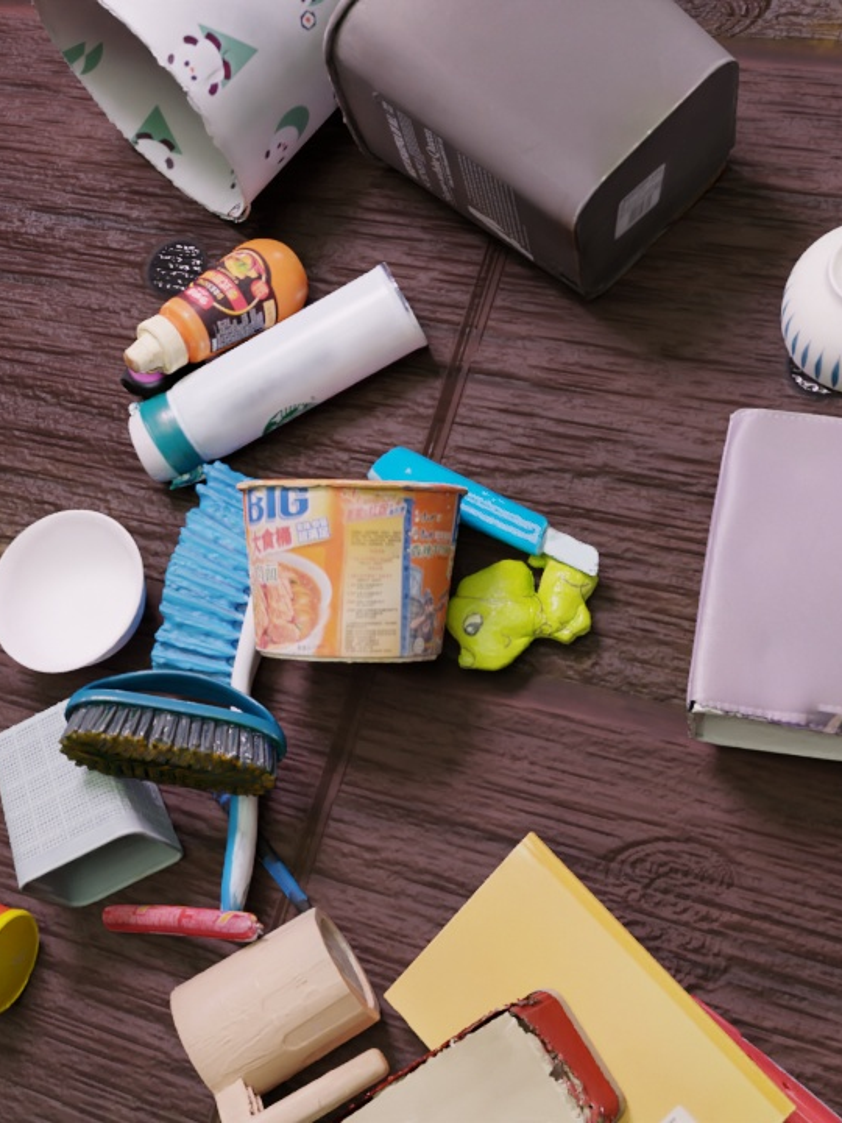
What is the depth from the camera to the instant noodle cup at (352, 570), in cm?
92.8
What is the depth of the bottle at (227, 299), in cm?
104.5
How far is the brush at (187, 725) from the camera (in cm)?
91.6
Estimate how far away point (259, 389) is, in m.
1.002
